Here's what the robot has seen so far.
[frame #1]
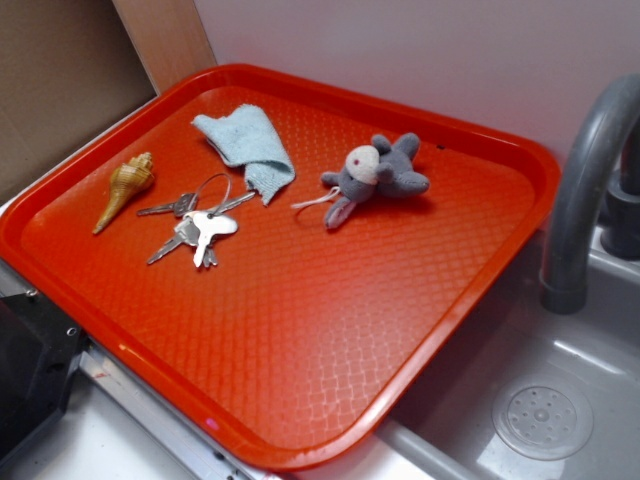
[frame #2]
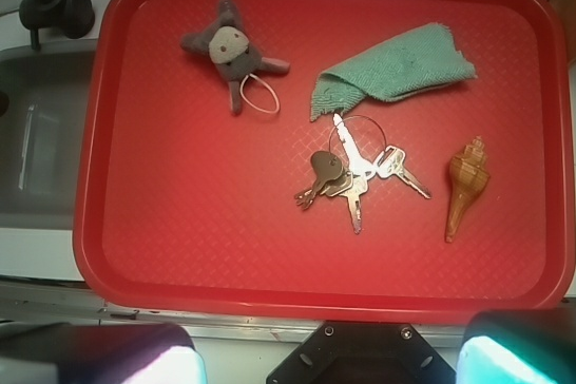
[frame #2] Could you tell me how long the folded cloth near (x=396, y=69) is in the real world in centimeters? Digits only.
13.3
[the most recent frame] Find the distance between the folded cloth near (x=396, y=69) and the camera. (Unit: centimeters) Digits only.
30.1
